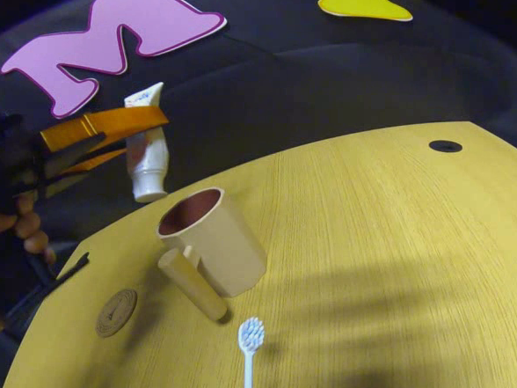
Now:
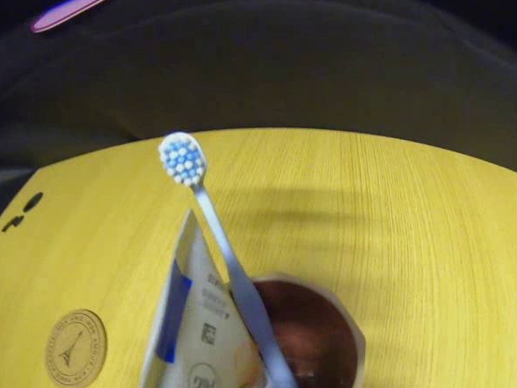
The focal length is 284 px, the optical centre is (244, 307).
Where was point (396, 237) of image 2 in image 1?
[296, 192]
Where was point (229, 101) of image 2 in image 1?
[194, 160]
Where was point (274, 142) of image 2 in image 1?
[229, 178]
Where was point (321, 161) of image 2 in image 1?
[254, 177]
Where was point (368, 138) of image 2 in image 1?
[284, 155]
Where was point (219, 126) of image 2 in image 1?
[195, 179]
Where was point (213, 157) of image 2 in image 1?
hidden
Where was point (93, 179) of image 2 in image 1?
[125, 231]
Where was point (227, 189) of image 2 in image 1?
hidden
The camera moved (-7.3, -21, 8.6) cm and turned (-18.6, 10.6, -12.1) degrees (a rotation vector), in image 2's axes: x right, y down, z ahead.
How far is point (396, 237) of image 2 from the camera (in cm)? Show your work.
Same point in image 1: (296, 192)
Lens distortion: too large to triangulate
Depth by eye ≈ 21.7 cm
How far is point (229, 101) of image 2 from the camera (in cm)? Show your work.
Same point in image 1: (194, 160)
Lens distortion: too large to triangulate
Depth by eye ≈ 25.1 cm
